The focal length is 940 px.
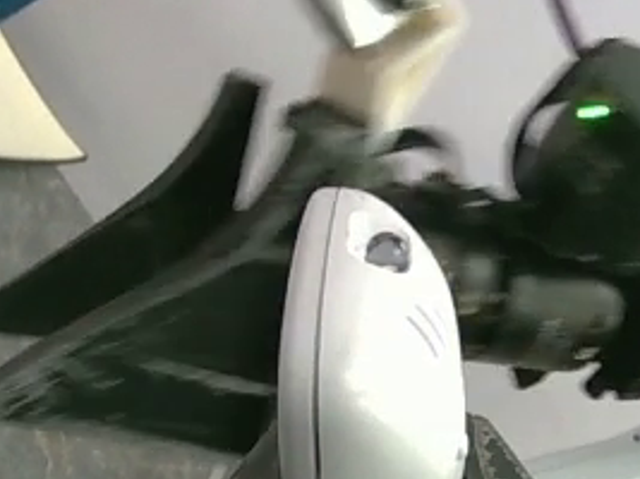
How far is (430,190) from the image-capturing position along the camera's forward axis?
30.5cm

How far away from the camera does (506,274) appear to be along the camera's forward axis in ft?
1.011

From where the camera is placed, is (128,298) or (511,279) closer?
(128,298)

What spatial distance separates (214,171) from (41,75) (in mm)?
489

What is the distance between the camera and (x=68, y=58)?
0.764m

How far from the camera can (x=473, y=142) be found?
0.760 meters

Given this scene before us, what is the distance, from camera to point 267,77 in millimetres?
760

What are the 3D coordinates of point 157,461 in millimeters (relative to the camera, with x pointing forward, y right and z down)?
(629, -108, 149)

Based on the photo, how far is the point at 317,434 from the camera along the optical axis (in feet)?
0.313

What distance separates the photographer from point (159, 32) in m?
0.757

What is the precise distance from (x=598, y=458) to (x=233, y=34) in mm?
431

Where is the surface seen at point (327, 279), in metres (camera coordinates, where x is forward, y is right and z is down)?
(0.103, 0.001, 0.004)

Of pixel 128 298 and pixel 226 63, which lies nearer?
pixel 128 298

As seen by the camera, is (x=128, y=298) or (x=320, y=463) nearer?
(x=320, y=463)

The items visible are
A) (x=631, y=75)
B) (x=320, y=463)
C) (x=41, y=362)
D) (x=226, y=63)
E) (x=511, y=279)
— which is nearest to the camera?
(x=320, y=463)

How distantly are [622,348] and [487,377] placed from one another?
448 mm

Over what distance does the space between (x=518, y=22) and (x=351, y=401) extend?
68.4 centimetres

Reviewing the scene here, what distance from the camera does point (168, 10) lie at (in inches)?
29.67

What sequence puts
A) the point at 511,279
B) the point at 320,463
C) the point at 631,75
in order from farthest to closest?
the point at 511,279 → the point at 631,75 → the point at 320,463

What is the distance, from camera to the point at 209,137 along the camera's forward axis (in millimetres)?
324

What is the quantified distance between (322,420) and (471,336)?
8.68 inches

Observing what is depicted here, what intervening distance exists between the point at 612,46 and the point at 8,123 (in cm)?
49.8

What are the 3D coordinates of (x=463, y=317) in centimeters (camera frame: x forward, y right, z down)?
(30.3, 4.7, 2.5)
